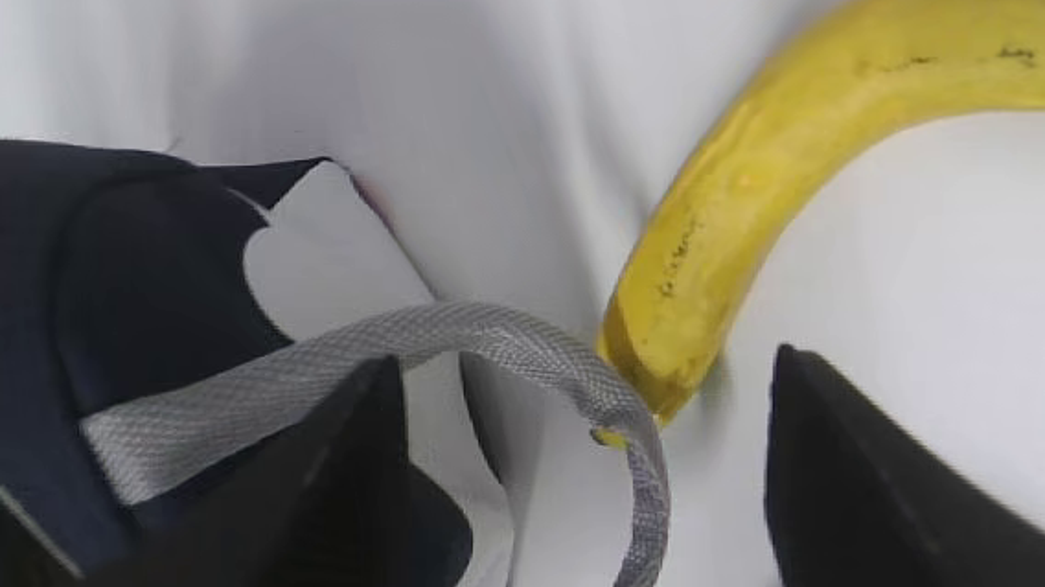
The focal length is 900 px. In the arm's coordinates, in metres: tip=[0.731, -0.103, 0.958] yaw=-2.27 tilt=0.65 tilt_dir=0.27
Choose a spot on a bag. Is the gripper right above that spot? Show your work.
Bag: pixel (227, 529)
Going straight down, the gripper lands at: (877, 278)
Offset right in the image ~ -0.005 m
Offset up in the image ~ 0.003 m
Image right, in the arm's axes = (cos(yaw), sin(yaw)) = (cos(-2.27), sin(-2.27)) = (-0.644, -0.765)
Image up, in the arm's axes = (-sin(yaw), cos(yaw)) = (0.765, -0.644)
Move = offset right * image right + offset up * image up = -0.005 * (-0.644, -0.765) + 0.003 * (0.765, -0.644) = (0.006, 0.002) m
New position = tip + move = (0.731, -0.103) + (0.006, 0.002) = (0.737, -0.101) m
Length of the move = sqrt(0.006**2 + 0.002**2) = 0.006 m
Lined up (within 0.02 m)? 0.006 < 0.02, so yes
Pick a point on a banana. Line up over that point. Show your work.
Banana: pixel (1012, 34)
Going straight down, the gripper lands at: (877, 278)
Offset right in the image ~ 0.037 m
Offset up in the image ~ 0.061 m
Image right, in the arm's axes = (cos(yaw), sin(yaw)) = (cos(-2.27), sin(-2.27)) = (-0.644, -0.765)
Image up, in the arm's axes = (-sin(yaw), cos(yaw)) = (0.765, -0.644)
Move = offset right * image right + offset up * image up = 0.037 * (-0.644, -0.765) + 0.061 * (0.765, -0.644) = (0.023, -0.068) m
New position = tip + move = (0.731, -0.103) + (0.023, -0.068) = (0.754, -0.171) m
Length of the move = sqrt(0.023**2 + (-0.068)**2) = 0.072 m
Lined up before the move (within 0.02 m)? 0.072 >= 0.02, so no
